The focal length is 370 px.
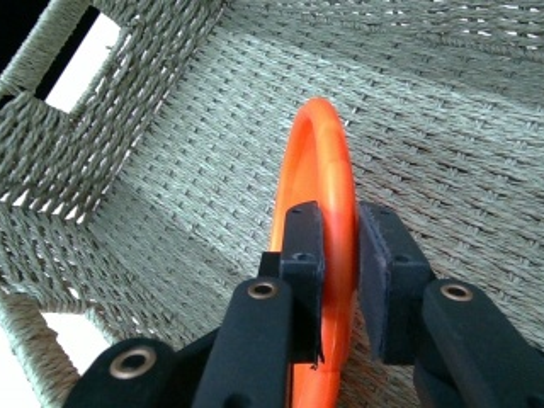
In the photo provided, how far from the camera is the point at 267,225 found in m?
0.26

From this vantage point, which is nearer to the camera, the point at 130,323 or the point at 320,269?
the point at 320,269

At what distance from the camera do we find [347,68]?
0.26 meters

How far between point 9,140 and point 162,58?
0.440 ft

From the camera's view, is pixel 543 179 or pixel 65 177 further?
pixel 65 177

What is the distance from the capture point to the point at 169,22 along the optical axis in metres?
0.32

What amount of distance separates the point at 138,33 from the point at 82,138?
0.10 metres

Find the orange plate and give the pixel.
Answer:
(320, 153)

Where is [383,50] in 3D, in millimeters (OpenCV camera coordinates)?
(77, -106, 249)

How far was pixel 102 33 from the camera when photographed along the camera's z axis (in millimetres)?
485

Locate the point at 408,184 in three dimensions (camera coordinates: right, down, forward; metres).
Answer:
(0.082, -0.012, 0.214)

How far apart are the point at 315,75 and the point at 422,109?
0.09m

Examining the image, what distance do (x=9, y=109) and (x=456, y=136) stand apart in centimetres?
30.1

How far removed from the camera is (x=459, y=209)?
196 millimetres

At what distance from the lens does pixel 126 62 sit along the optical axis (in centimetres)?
31.1

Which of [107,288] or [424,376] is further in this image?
[107,288]

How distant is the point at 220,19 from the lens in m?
0.35

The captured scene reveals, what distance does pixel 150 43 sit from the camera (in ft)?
1.05
